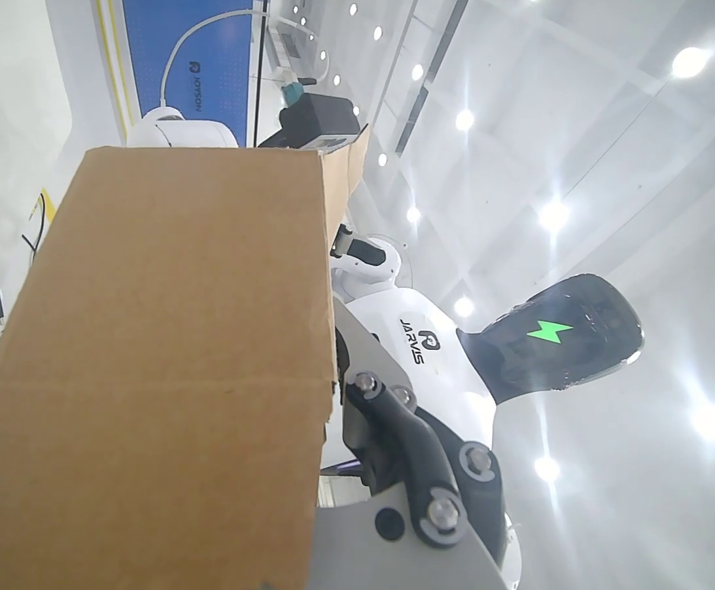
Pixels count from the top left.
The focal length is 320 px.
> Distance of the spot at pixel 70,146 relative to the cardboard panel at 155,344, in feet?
7.7
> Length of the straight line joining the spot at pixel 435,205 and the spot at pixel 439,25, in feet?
8.4
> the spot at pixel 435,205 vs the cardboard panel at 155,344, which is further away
spot at pixel 435,205
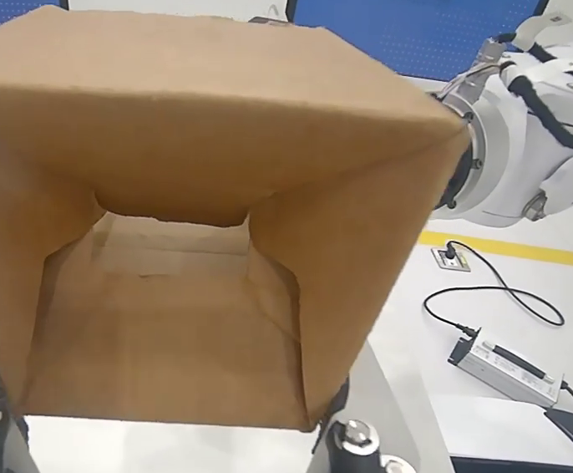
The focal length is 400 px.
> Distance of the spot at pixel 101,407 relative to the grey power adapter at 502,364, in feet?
4.5
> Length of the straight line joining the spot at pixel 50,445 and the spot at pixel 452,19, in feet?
10.9
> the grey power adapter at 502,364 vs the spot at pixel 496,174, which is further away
grey power adapter at 502,364
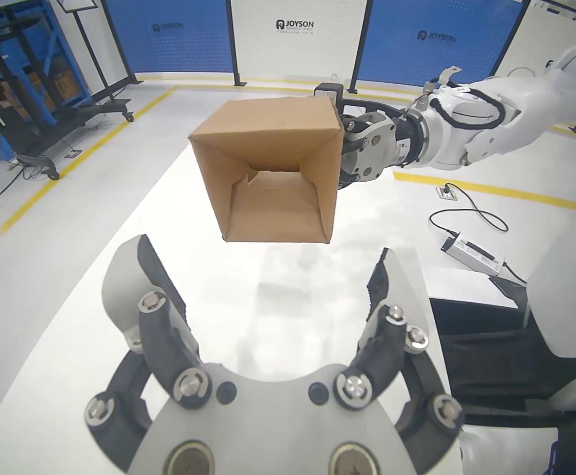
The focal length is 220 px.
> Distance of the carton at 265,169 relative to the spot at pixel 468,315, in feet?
2.5
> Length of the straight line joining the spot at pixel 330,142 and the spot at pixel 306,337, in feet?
0.9
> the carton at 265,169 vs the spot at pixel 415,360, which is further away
carton at 265,169
